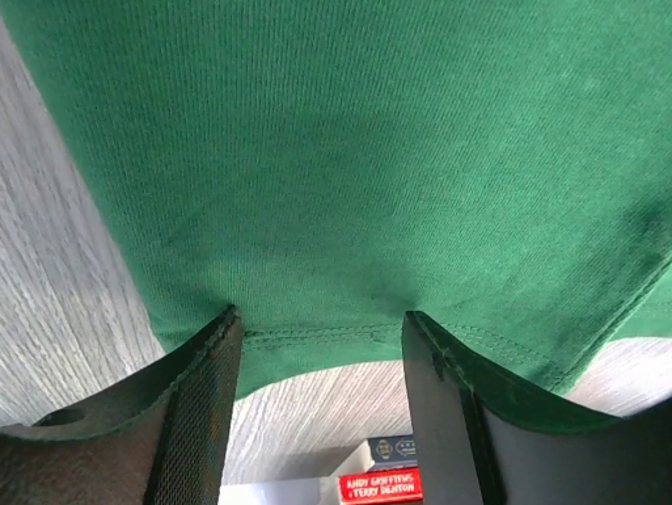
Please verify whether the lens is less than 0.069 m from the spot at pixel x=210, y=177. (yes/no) No.
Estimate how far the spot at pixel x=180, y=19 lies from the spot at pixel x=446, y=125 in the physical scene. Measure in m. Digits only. 0.049
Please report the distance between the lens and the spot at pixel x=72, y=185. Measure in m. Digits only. 0.099
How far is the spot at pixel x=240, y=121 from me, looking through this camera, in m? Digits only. 0.088
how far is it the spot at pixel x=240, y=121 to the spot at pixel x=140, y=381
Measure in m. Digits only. 0.048
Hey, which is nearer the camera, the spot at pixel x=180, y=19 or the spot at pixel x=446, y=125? spot at pixel x=180, y=19
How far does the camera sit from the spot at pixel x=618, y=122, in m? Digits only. 0.097
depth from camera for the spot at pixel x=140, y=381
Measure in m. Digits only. 0.090
